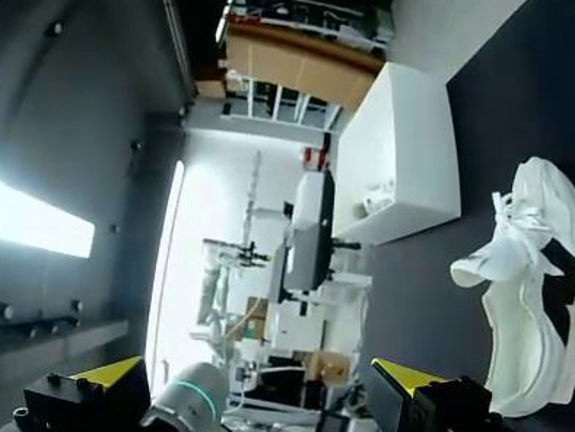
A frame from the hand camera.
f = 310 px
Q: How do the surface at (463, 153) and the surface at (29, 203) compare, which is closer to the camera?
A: surface at (463, 153)
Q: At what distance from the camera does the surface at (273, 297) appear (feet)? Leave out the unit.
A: 11.0
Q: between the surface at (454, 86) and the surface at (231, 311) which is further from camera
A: surface at (231, 311)
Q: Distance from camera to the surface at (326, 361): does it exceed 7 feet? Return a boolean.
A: True
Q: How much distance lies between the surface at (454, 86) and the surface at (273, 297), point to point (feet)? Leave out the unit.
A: 10.1
